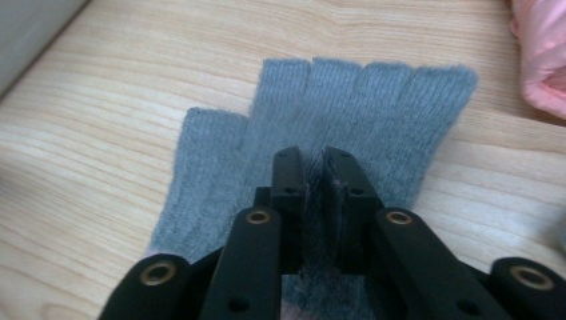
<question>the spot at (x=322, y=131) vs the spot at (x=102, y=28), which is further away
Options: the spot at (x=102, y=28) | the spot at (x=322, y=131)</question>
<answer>the spot at (x=102, y=28)</answer>
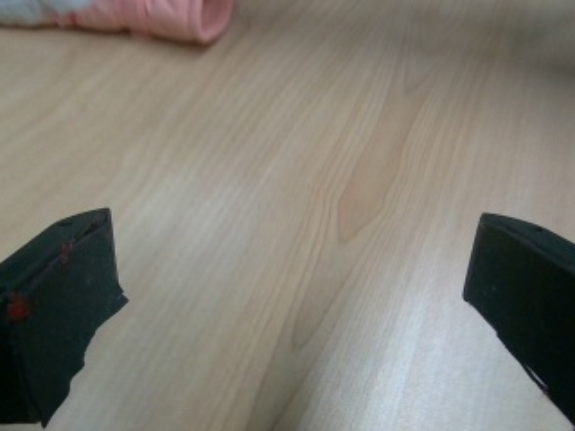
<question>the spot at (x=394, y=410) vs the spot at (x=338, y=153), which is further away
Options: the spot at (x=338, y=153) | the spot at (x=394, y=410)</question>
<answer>the spot at (x=338, y=153)</answer>
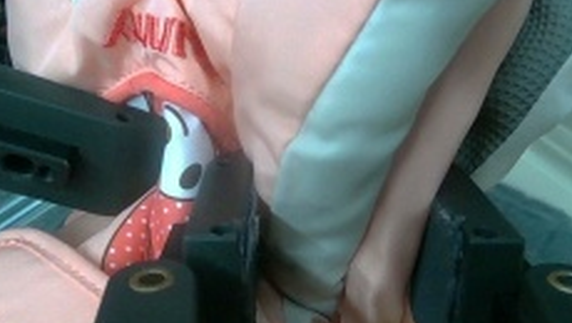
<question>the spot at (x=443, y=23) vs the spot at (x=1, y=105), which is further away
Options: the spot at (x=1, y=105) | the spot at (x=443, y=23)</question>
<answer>the spot at (x=1, y=105)</answer>
